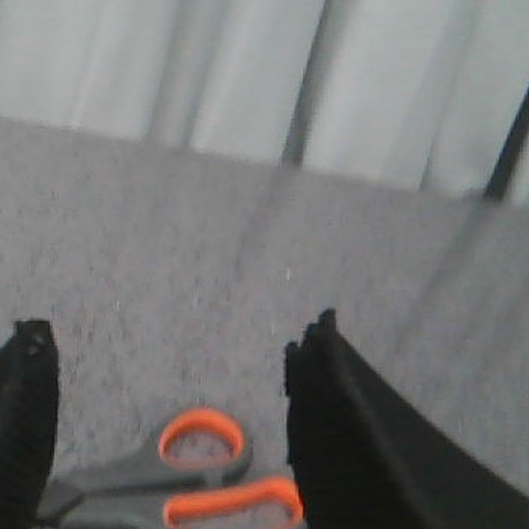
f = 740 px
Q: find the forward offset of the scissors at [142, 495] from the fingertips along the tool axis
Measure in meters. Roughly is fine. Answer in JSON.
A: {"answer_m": 0.14}
